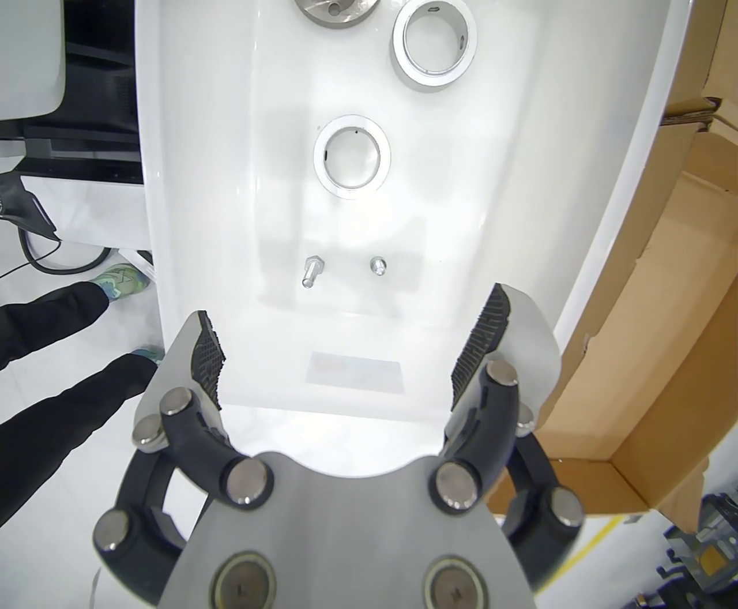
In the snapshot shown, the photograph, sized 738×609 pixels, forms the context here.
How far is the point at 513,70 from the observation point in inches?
6.38

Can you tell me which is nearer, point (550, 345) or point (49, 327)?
point (550, 345)

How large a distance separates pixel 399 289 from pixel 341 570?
0.621 feet

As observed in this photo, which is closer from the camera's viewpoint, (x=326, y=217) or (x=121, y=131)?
(x=326, y=217)

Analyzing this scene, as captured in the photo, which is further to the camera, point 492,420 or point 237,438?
point 237,438

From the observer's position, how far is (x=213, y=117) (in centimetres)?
17.7

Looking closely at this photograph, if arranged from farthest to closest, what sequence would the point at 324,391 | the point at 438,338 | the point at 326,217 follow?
the point at 438,338 → the point at 326,217 → the point at 324,391

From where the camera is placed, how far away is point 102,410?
741mm

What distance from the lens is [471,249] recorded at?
8.23 inches

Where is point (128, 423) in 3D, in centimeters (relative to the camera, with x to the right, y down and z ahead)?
(-97.0, 54.8, 118.5)

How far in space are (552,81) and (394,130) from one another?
0.11 meters

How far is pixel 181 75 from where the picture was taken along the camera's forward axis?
0.547 ft

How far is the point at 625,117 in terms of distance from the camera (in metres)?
0.16

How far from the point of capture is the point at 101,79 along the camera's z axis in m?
0.44

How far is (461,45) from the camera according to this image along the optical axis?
154 millimetres

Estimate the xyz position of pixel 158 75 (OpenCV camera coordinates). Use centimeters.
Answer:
(-6.8, -7.9, 9.3)

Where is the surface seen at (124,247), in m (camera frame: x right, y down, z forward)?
(-0.462, -0.102, 0.558)

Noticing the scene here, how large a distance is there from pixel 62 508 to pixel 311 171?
8.294 ft

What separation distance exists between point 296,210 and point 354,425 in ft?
0.71

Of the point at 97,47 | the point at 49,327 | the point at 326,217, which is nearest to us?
the point at 326,217

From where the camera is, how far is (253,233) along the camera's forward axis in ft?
0.68

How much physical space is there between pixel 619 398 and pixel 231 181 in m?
0.42

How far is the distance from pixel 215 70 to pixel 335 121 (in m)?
0.08
